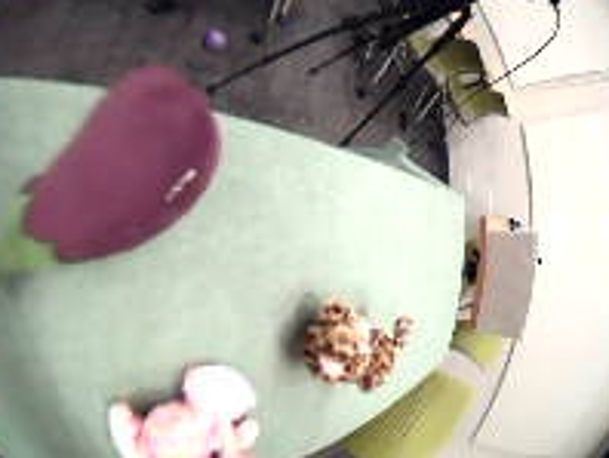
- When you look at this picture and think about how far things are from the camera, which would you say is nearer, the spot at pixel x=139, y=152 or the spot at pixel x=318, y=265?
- the spot at pixel x=139, y=152
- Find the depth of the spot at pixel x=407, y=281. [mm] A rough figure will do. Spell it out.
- three hundred seventy-seven millimetres
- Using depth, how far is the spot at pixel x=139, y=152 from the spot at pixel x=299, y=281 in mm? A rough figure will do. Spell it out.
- one hundred eighty-two millimetres
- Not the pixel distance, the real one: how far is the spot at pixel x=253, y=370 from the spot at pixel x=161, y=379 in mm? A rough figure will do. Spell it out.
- eighty-six millimetres
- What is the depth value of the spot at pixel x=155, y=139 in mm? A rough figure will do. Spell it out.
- one hundred thirty-five millimetres
